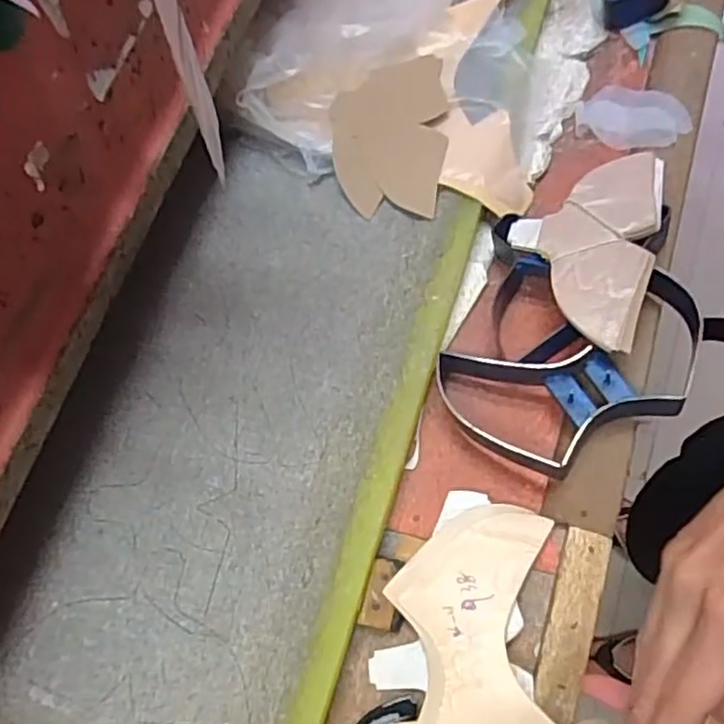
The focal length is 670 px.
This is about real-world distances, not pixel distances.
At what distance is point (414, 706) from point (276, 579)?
0.132 meters

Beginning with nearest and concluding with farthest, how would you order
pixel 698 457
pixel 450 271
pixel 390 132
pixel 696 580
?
pixel 696 580, pixel 450 271, pixel 390 132, pixel 698 457

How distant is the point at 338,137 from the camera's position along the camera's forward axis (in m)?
0.612

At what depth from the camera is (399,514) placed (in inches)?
20.17

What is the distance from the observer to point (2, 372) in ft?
1.418

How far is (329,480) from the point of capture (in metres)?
0.503

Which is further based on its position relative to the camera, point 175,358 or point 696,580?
point 175,358

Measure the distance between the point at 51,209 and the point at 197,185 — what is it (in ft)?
0.617

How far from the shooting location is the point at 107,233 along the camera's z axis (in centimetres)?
49.5

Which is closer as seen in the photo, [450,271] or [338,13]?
[450,271]

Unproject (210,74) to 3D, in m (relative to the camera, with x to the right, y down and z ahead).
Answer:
(-0.121, -0.230, 0.574)

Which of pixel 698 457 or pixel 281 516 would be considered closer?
pixel 281 516

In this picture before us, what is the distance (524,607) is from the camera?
465 millimetres

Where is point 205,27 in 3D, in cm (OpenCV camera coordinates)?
(-12.3, -26.5, 57.2)

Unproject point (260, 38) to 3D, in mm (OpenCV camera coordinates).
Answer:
(-94, -303, 673)

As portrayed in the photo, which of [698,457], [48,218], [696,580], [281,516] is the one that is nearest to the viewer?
[696,580]

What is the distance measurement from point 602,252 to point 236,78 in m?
0.361

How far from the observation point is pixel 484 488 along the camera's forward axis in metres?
0.512

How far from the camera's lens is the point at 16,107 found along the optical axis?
1.354 ft

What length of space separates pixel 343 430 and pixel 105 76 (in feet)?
0.953

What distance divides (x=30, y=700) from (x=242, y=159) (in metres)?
0.476

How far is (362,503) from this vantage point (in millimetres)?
484

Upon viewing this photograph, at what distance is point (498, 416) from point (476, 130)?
262mm
